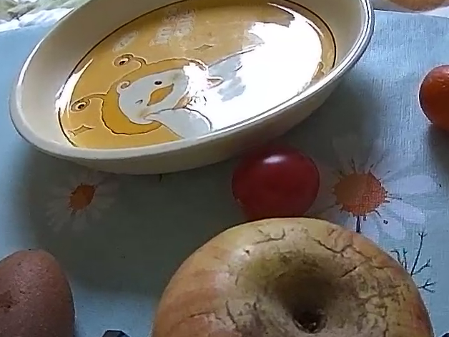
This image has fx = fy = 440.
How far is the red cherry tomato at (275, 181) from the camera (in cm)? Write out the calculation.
Real size ≈ 3.3 cm
Edges: (232, 184), (319, 178)
Size in pixels = √((319 - 232)² + (184 - 178)²) = 87 px
Depth = focal length × real size / size in pixels = 440 × 3.3 / 87 = 16.7 cm
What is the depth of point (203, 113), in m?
0.21
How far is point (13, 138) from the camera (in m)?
0.23
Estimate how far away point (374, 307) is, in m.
0.09
